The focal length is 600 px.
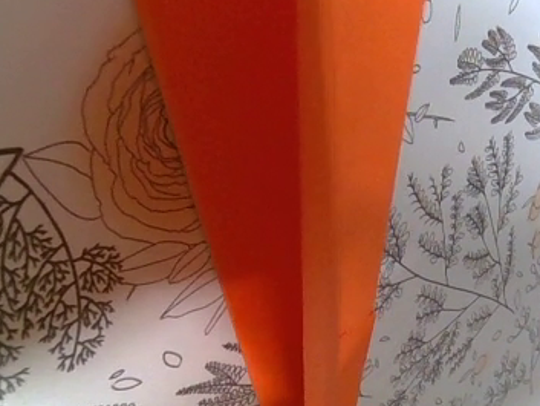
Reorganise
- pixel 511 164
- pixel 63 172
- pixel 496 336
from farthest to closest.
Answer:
pixel 496 336, pixel 511 164, pixel 63 172

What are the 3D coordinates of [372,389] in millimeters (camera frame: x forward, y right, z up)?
(177, 31, -57)

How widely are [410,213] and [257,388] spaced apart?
2.52 inches

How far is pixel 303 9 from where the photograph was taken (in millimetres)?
110

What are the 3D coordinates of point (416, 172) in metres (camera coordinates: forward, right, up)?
(0.160, 0.040, 0.008)

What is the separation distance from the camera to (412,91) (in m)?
0.148

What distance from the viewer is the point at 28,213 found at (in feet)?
0.306

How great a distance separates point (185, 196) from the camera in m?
0.112

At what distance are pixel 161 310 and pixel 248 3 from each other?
5.8cm

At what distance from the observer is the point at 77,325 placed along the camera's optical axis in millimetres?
104

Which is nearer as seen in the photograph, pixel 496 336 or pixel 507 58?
pixel 507 58

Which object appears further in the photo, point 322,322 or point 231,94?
point 322,322

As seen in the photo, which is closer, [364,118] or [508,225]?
[364,118]

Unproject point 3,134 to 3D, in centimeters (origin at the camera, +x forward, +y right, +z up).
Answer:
(8.8, -3.8, 1.0)

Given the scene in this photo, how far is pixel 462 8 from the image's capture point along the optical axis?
15.3 cm

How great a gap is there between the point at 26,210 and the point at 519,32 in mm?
147

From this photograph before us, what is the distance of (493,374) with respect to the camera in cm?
24.1

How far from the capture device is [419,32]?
14.4 cm

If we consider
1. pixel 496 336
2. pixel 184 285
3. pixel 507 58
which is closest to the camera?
pixel 184 285

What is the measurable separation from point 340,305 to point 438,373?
91 millimetres

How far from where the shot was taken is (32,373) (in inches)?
3.98

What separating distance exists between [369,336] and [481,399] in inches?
4.56

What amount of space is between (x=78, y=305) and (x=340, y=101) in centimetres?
6.3
